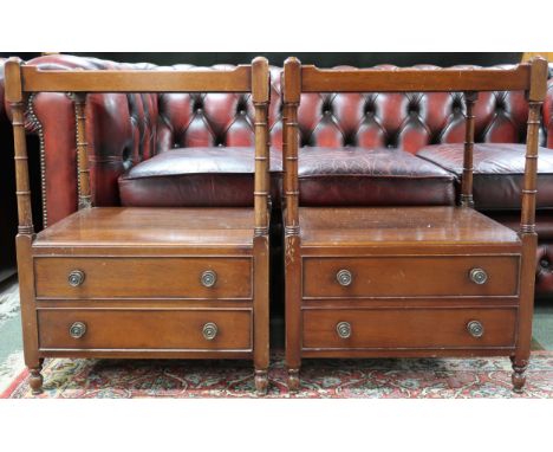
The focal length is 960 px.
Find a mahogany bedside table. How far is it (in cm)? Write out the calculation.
Position in the image: (143, 247)
Edge pixels: (112, 72), (164, 356)
Apparent size = √((164 - 112)² + (356 - 72)²) = 289 px
Physical size ≈ 56.3 cm
Distance from the camera = focal length × physical size / apparent size = 960 × 56.3 / 289 = 187.0 cm
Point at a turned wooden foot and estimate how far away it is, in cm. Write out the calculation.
Position in the image: (519, 374)
Edge pixels: (518, 393), (520, 360)
Apparent size = √((520 - 518)² + (393 - 360)²) = 33 px
Physical size ≈ 6.6 cm
Distance from the camera = focal length × physical size / apparent size = 960 × 6.6 / 33 = 192.0 cm
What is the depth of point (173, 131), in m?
2.741
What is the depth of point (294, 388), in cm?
191.4
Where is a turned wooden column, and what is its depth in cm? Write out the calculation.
Position in the image: (261, 224)
Edge pixels: (261, 58), (261, 394)
Apparent size = 394 - 58 = 336 px
Physical size ≈ 64.4 cm
Distance from the camera = focal length × physical size / apparent size = 960 × 64.4 / 336 = 184.0 cm
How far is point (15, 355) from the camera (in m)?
2.113
